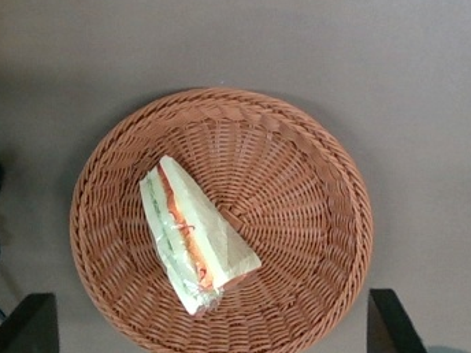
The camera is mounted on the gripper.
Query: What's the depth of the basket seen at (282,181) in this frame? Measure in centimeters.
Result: 54.3 cm
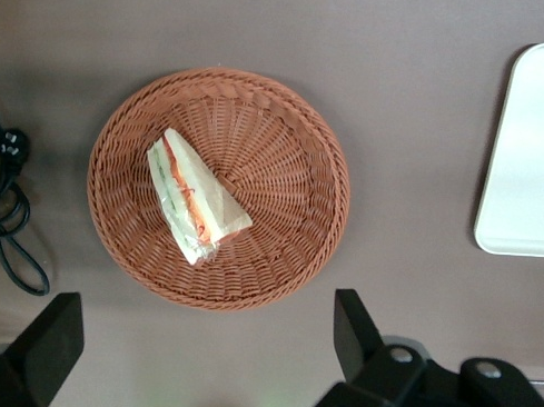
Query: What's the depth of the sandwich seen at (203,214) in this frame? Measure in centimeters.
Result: 42.9 cm
